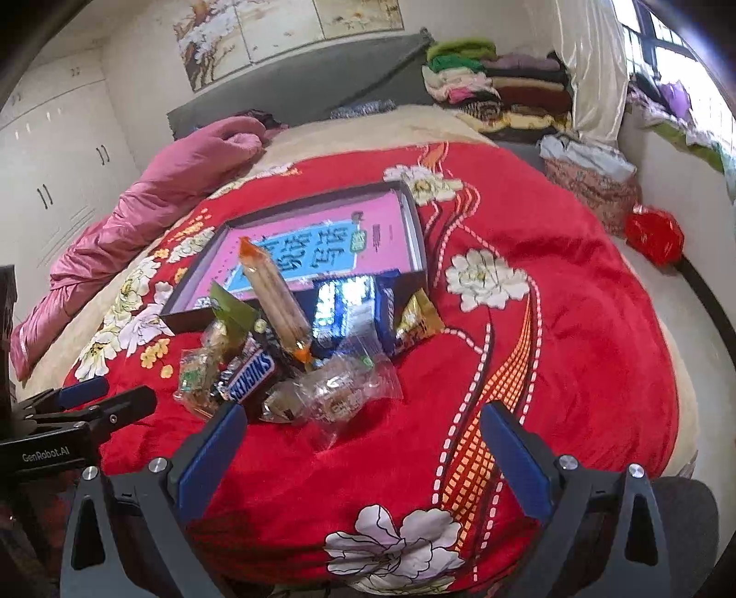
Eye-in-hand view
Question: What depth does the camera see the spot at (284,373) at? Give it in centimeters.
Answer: 18.5

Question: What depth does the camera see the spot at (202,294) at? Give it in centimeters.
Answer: 32.8

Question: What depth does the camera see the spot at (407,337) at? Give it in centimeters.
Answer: 20.6

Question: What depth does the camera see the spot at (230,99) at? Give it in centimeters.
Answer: 148.7

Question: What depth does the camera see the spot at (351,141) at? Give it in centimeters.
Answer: 80.0

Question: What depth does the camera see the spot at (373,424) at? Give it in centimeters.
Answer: 18.1

